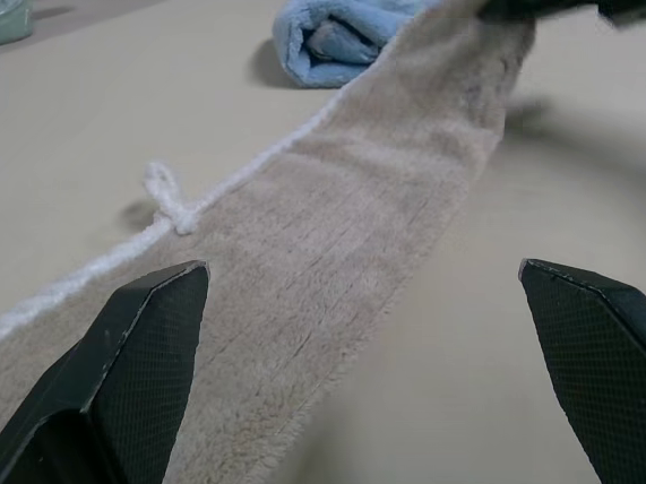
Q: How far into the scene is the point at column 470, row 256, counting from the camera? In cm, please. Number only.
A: 19.7
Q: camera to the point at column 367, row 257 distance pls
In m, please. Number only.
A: 0.195
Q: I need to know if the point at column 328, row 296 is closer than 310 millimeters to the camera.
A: Yes.
